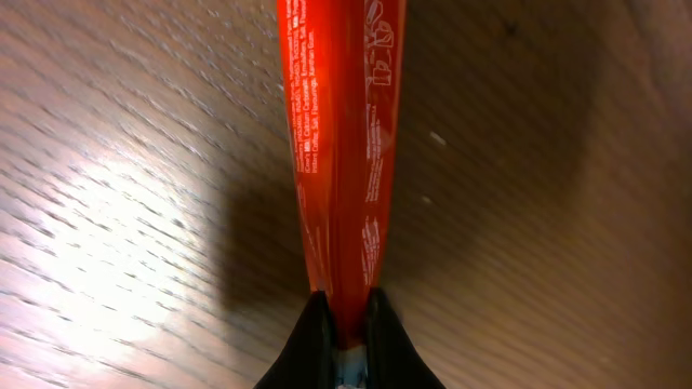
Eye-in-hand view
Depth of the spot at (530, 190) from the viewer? The spot at (530, 190) is at a depth of 4.3 inches.
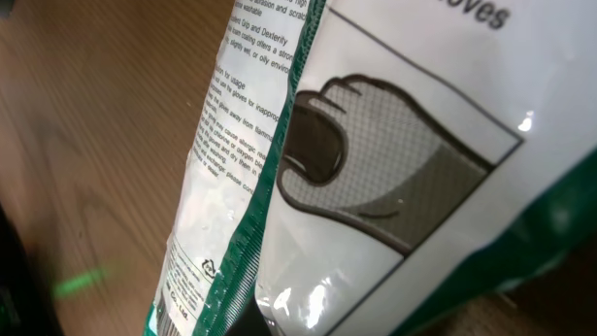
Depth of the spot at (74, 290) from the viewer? The spot at (74, 290) is at a depth of 10.4 inches.
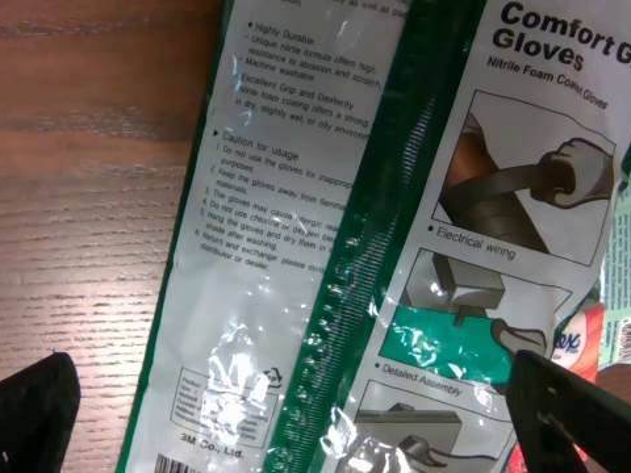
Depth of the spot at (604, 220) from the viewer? The spot at (604, 220) is at a depth of 5.2 inches.
